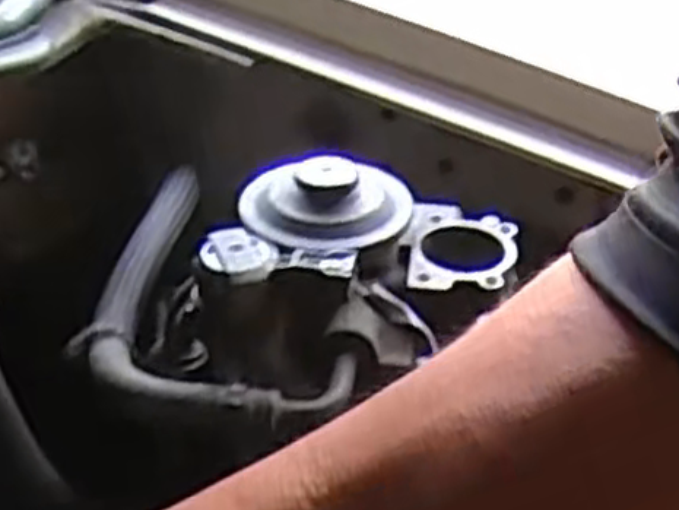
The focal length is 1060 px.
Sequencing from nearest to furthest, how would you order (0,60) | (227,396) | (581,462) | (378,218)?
(581,462) → (227,396) → (378,218) → (0,60)

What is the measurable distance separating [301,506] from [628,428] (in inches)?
2.77

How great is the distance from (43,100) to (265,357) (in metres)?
0.176

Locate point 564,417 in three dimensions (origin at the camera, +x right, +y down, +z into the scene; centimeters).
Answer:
(4.1, 2.9, 19.0)

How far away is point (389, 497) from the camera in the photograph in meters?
0.208

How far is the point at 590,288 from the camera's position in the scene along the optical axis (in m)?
0.204

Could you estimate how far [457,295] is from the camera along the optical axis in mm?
382

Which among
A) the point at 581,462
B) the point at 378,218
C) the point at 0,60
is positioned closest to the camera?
the point at 581,462

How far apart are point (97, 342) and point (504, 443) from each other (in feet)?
0.724

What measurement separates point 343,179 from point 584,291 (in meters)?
0.203

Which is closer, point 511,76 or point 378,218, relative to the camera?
point 378,218

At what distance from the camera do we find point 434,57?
47.5cm

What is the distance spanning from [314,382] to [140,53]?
0.614ft

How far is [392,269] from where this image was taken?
40.9cm

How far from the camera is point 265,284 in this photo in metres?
0.362

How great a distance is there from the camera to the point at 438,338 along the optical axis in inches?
14.69

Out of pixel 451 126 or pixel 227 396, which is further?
pixel 451 126

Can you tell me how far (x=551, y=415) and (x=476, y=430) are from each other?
0.64 inches

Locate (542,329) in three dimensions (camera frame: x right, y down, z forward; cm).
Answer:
(4.0, 1.5, 20.8)

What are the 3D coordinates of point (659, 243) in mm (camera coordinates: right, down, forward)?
(60, -2, 196)

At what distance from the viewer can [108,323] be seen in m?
0.393

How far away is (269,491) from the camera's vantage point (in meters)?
0.226
